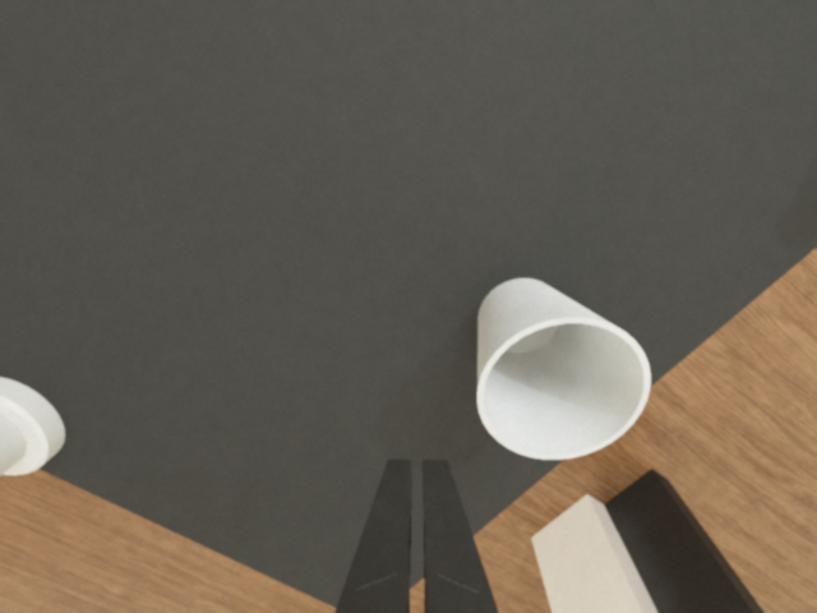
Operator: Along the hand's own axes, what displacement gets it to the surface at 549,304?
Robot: 7.0 centimeters right; 0.5 centimeters up; 11.4 centimeters forward.
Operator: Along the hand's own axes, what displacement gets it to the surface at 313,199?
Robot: 7.0 centimeters left; 5.1 centimeters up; 18.4 centimeters forward.
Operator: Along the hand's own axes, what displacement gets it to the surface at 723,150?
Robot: 18.7 centimeters right; 8.2 centimeters up; 18.3 centimeters forward.
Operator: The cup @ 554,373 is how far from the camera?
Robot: 27.0 centimeters.
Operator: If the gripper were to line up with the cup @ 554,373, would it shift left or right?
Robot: Right.
